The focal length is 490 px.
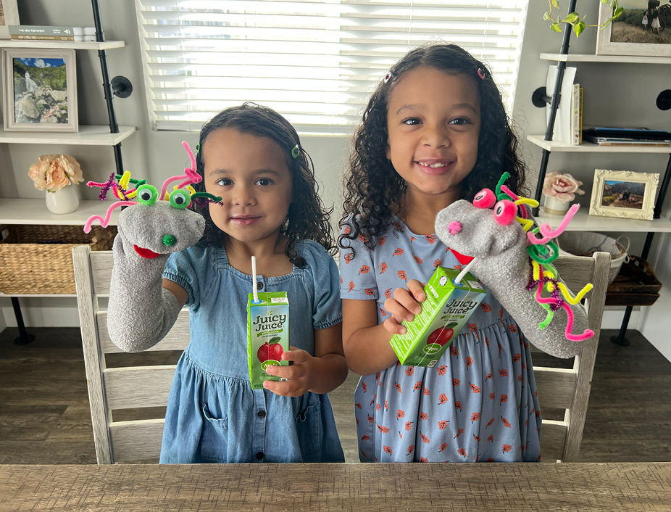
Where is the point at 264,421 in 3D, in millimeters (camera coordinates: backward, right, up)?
(-865, -127, -294)

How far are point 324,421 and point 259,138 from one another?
54 centimetres

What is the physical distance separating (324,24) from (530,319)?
6.10 feet

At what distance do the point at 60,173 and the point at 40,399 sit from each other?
3.08 feet

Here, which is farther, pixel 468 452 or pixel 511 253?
pixel 468 452

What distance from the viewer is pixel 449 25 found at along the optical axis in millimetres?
2170

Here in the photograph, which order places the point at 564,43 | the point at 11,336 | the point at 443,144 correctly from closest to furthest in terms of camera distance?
the point at 443,144
the point at 564,43
the point at 11,336

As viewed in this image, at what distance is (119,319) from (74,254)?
0.76ft

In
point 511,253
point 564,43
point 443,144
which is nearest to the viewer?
point 511,253

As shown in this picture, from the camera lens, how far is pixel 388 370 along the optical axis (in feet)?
2.91

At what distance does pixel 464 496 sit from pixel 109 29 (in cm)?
222

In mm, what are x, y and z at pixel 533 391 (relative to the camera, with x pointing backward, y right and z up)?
(-929, 378, -259)

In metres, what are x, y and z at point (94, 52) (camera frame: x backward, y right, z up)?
(-2.07, -1.02, 0.86)

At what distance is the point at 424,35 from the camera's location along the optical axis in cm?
218

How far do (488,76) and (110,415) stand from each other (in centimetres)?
95

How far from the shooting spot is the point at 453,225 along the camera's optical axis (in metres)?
0.59

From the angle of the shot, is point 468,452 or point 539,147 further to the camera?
point 539,147

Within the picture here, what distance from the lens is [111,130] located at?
79.9 inches

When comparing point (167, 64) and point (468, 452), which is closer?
point (468, 452)

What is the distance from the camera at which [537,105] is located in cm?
226

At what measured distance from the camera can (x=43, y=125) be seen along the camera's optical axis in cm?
205

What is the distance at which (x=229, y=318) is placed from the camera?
0.88 m

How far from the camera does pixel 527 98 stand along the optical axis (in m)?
2.26
